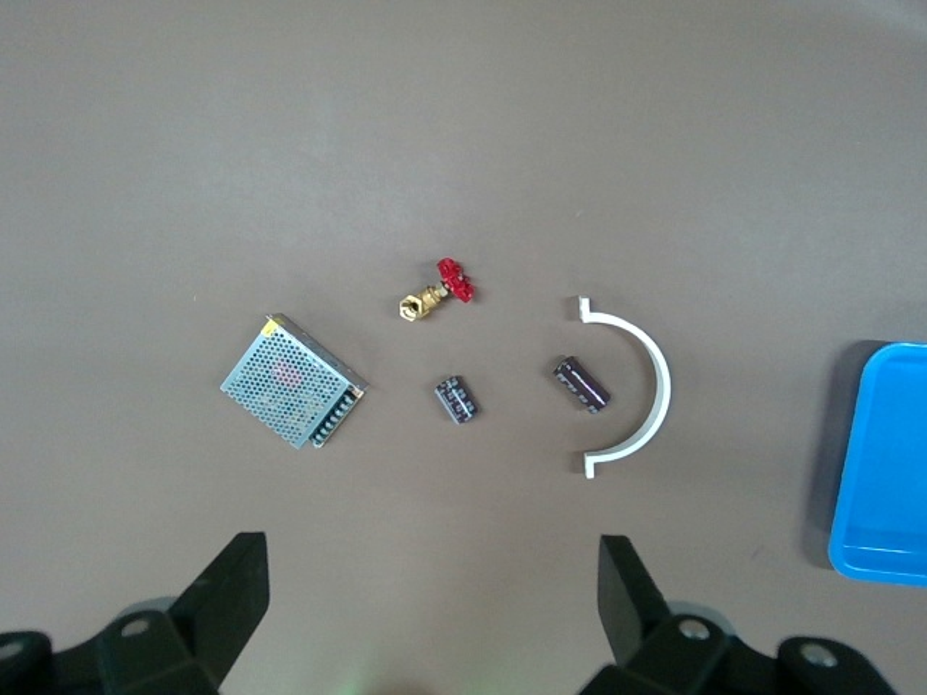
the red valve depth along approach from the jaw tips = 41.5 cm
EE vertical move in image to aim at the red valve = up
